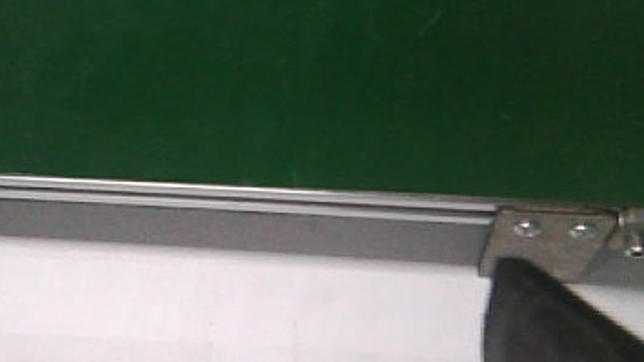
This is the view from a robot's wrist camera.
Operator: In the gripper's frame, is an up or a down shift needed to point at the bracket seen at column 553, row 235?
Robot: down
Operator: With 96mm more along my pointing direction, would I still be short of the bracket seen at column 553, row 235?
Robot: Yes
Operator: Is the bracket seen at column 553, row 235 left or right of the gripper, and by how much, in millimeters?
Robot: right: 103
